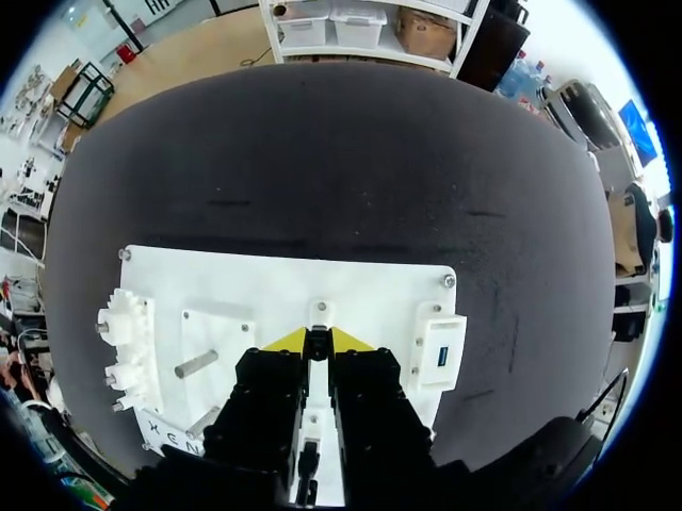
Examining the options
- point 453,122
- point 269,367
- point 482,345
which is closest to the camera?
point 269,367

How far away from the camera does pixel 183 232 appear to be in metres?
0.16

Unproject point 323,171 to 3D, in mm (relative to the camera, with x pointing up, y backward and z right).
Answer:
(59, -167, -4)

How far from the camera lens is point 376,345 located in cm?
13.8

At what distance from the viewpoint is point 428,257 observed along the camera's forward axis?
0.506 ft

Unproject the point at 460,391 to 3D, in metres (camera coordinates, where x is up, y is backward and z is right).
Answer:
(-0.119, -0.136, 0.110)

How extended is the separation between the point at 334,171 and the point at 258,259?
86 millimetres

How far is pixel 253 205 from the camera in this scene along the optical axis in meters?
0.16

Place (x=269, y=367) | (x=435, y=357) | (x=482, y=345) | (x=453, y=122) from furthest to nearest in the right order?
(x=453, y=122), (x=482, y=345), (x=435, y=357), (x=269, y=367)

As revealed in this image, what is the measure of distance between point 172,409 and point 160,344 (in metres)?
0.07

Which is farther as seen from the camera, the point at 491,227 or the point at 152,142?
the point at 152,142

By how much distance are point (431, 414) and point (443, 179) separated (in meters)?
0.19

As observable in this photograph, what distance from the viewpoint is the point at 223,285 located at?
0.482 feet

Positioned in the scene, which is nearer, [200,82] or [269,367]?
[269,367]

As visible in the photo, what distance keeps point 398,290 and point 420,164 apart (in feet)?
0.34

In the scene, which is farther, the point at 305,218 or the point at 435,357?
the point at 305,218

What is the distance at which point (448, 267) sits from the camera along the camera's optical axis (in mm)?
143

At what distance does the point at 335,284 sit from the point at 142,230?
0.19 metres

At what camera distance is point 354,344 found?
0.301 feet

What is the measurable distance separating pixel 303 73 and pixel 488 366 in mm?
336

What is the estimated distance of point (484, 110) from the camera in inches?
6.93

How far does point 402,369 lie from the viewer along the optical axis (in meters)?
0.14

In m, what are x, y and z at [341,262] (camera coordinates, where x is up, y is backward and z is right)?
(-0.009, -0.148, 0.009)
